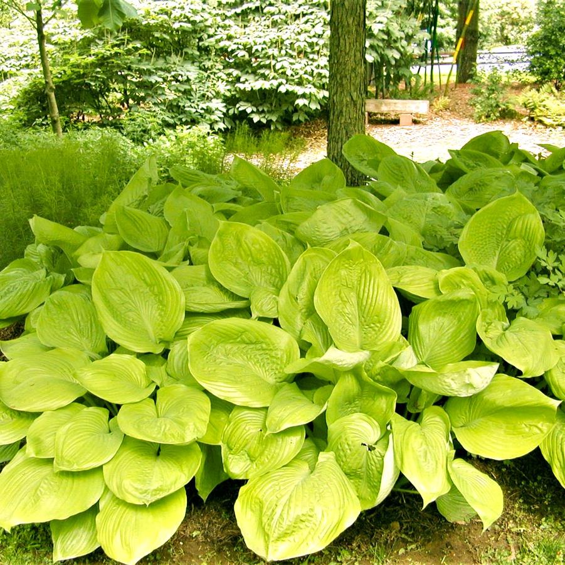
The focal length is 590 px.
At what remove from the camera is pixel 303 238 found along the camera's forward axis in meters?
2.44

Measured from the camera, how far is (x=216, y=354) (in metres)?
1.98

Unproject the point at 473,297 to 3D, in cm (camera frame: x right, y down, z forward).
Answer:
(65, 5, 202)

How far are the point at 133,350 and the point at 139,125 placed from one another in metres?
6.89

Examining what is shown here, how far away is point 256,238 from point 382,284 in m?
0.54

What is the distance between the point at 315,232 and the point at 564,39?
9.76 meters

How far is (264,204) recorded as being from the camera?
9.30 feet

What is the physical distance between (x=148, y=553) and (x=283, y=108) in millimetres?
8433

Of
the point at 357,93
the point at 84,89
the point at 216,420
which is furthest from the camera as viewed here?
the point at 84,89

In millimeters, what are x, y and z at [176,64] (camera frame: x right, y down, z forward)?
(-1661, -3420, 9320)

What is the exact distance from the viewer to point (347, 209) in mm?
2404

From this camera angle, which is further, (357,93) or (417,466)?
(357,93)

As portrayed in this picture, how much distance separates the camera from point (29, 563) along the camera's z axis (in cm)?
188

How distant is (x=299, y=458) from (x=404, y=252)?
0.88 m

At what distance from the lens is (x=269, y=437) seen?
6.13ft

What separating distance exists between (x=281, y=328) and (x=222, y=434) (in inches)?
16.8

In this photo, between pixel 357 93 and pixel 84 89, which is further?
pixel 84 89

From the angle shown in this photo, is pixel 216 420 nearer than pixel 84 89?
Yes

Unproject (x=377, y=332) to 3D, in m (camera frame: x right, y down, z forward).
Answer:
(0.32, 0.17, 2.00)

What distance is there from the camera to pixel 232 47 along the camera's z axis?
362 inches

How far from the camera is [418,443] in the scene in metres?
1.78

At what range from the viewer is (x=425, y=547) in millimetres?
1904

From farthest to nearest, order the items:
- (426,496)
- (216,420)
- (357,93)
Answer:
(357,93), (216,420), (426,496)
